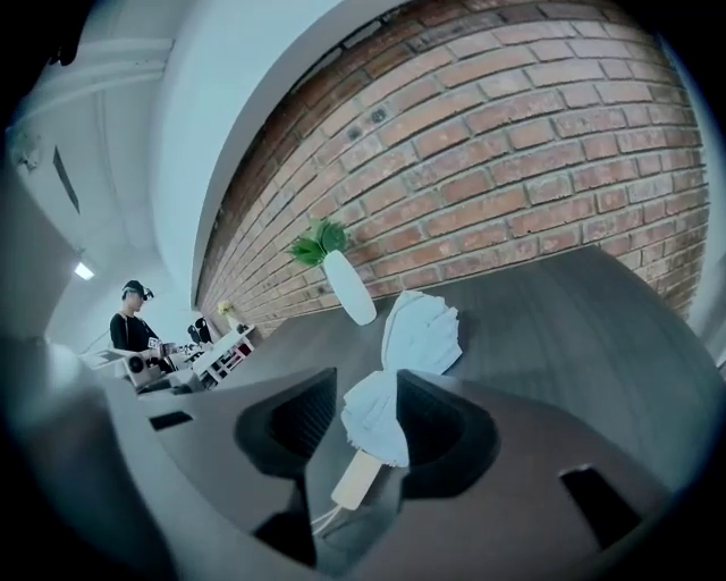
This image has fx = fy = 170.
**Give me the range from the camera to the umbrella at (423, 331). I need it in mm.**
216 mm

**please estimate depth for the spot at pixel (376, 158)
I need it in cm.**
34.8 cm

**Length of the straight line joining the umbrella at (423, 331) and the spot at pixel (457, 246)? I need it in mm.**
266 mm

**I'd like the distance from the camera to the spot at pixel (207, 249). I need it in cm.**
104.0 cm

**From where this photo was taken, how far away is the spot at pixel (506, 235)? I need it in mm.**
309 mm

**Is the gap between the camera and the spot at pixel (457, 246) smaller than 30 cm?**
no

